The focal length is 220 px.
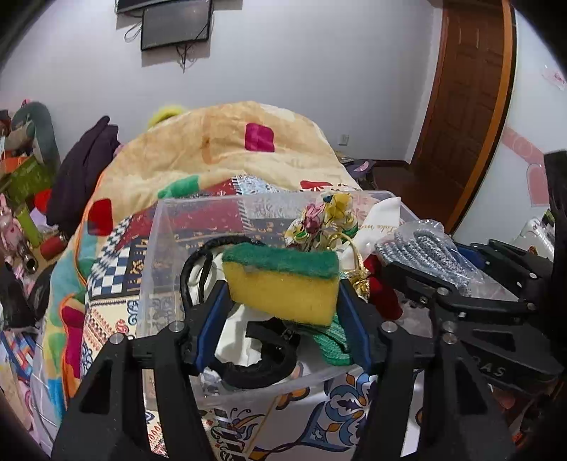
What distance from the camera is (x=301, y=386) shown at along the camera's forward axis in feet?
0.259

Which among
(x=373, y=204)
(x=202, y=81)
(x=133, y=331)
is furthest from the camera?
(x=202, y=81)

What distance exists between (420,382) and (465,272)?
0.363ft

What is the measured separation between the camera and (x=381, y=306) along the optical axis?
0.153 metres

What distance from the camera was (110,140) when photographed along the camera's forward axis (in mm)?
513

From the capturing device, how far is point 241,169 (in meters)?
0.455

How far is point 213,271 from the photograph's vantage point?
171mm

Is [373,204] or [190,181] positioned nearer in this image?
[373,204]

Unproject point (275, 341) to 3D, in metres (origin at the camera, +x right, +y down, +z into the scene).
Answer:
(-0.004, 0.053, 0.093)

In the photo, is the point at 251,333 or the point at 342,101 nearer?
the point at 251,333

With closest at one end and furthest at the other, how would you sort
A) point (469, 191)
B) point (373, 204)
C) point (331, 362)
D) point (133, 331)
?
point (331, 362), point (133, 331), point (373, 204), point (469, 191)

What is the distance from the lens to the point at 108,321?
14.2cm

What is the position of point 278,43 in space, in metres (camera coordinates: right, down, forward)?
(-0.037, -1.130, 0.968)

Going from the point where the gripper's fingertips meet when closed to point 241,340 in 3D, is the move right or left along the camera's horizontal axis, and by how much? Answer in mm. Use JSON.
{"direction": "left", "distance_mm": 33}

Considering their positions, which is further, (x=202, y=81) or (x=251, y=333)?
(x=202, y=81)

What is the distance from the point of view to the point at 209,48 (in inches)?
34.38

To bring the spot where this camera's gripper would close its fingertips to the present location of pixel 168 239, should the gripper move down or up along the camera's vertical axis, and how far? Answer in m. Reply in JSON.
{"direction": "up", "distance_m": 0.025}

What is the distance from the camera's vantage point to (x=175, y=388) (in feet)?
0.146

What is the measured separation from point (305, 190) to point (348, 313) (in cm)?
40.7

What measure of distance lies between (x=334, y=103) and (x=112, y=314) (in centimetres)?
166.6

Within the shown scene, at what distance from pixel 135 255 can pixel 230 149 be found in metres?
0.392

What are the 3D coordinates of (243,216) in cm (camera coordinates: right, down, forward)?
(-3.8, -1.1, 20.1)

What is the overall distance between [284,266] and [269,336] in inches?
1.44

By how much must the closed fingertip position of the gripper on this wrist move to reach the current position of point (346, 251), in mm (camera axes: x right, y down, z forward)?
(54, -15, 50)

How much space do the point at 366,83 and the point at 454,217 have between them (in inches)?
45.23

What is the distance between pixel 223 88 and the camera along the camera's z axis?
1084mm

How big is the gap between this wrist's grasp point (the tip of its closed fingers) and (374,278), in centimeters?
8.1
